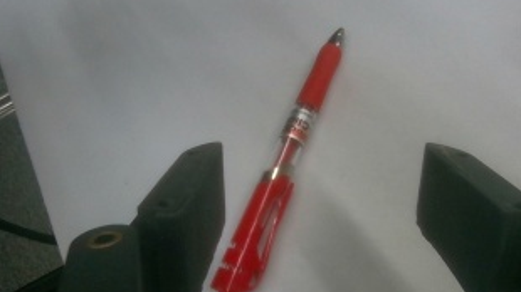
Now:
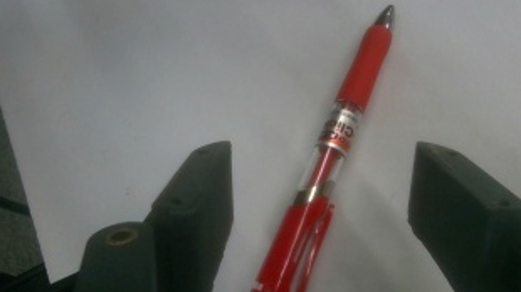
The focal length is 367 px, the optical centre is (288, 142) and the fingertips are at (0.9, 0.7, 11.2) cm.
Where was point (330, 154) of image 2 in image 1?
[289, 143]
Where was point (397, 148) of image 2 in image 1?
[348, 142]
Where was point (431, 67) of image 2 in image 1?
[374, 76]
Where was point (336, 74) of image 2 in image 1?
[295, 83]
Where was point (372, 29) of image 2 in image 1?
[326, 46]
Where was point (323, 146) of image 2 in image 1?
[284, 137]
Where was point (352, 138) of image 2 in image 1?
[308, 131]
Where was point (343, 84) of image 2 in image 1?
[302, 90]
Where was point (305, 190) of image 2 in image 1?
[269, 170]
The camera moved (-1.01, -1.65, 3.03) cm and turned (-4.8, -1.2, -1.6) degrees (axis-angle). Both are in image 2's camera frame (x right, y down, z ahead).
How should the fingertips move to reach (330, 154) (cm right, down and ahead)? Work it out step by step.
In image 1: (289, 143)
Lens distortion: small
Without the rotation = (289, 143) rotated by (4.8, 1.2, 1.6) degrees = (297, 112)
Disparity in y = 112 - 154 = -42 px
Pixels from centre = 112 - 142 = -30 px
Depth = (focal length * move down - pixels from centre * move ahead) / disparity = (367 * (-1.65) - (-30) * 3.03) / (-42) = (-605.55 - (-90.9)) / (-42) = -514.65 / (-42) = 12.3 cm
Right of the camera = (x - centre x) * depth / focal length = (330 - 288) * 12.3 / 367 = 1.4 cm
Down from the camera = (y - centre y) * depth / focal length = (154 - 142) * 12.3 / 367 = 0.4 cm
Offset = (right, down, depth) - fingertips = (1.4, 0.4, 12.3) - (0.9, 0.7, 11.2) = (0.5, -0.3, 1.1) cm
Between the fingers? maybe
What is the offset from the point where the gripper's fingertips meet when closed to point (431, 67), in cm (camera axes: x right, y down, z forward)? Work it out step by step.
In image 1: (374, 76)
Lens distortion: small
Without the rotation = (374, 76) rotated by (4.8, 1.2, 1.6) degrees = (386, 46)
Disparity in x = 386 - 431 = -45 px
Pixels from centre = 386 - 288 = 98 px
Depth = (focal length * move right - pixels from centre * move ahead) / disparity = (367 * (-1.01) - 98 * 3.03) / (-45) = (-370.67 - 296.94) / (-45) = -667.61 / (-45) = 14.8 cm
Right of the camera = (x - centre x) * depth / focal length = (431 - 288) * 14.8 / 367 = 5.8 cm
Down from the camera = (y - centre y) * depth / focal length = (67 - 142) * 14.8 / 367 = -3.0 cm
Offset = (right, down, depth) - fingertips = (5.8, -3.0, 14.8) - (0.9, 0.7, 11.2) = (4.9, -3.7, 3.6) cm
Between the fingers? no
